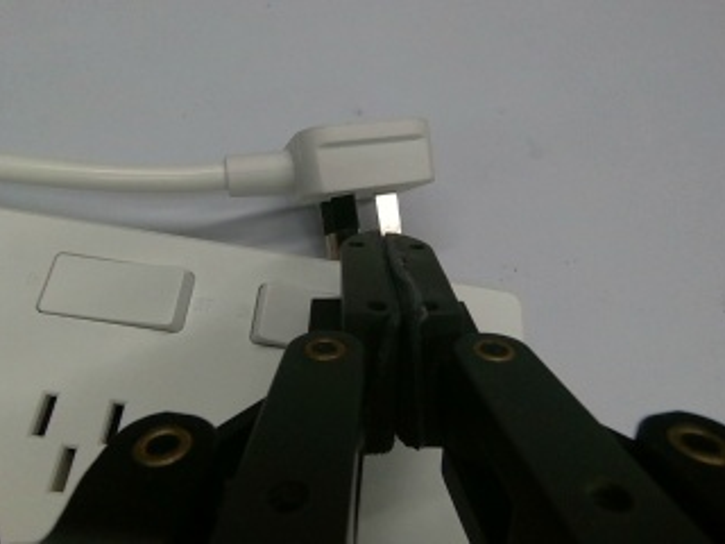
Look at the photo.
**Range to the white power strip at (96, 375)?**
96 millimetres

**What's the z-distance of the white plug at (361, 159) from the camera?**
119 millimetres

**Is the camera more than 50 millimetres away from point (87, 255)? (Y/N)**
Y

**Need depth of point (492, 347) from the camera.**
77 millimetres

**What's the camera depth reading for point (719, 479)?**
55 millimetres

